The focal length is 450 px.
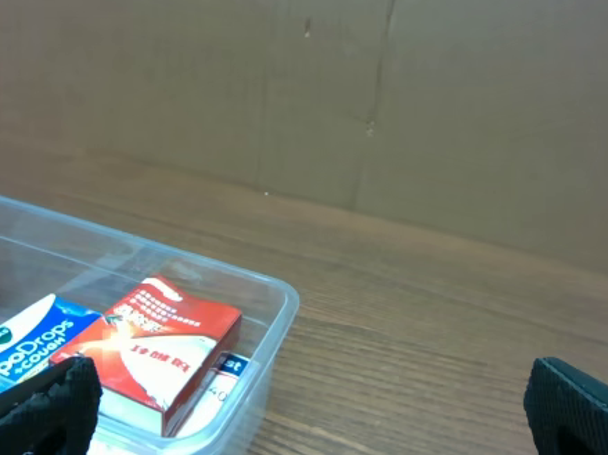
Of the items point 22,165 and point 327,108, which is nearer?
point 327,108

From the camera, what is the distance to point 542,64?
1.665ft

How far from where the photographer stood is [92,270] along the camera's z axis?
331 millimetres

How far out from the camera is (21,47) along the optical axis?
695 mm

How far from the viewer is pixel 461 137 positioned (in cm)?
56.6

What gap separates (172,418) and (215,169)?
496mm

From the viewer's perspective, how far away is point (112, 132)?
71.2 centimetres

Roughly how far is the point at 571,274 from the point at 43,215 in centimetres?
57.5

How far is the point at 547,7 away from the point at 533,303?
0.33 m

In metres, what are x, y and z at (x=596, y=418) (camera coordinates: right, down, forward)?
(0.047, 0.031, 0.072)

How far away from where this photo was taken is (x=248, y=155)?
66.2 cm

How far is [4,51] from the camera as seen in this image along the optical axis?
708 mm

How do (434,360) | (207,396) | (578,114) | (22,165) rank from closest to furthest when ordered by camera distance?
(207,396), (434,360), (578,114), (22,165)

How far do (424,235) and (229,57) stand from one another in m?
0.36

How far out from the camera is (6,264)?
35.7cm

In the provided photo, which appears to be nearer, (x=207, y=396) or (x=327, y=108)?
(x=207, y=396)

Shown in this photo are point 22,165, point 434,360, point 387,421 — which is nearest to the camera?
point 387,421

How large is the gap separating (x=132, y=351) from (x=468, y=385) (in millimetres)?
263

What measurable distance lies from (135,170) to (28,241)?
0.35m

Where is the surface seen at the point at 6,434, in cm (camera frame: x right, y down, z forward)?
(-4.6, 3.2, 7.0)

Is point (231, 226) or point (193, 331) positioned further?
point (231, 226)

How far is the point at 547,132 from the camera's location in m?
0.54

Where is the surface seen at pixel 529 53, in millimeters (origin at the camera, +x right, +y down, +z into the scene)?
(259, -200, 506)
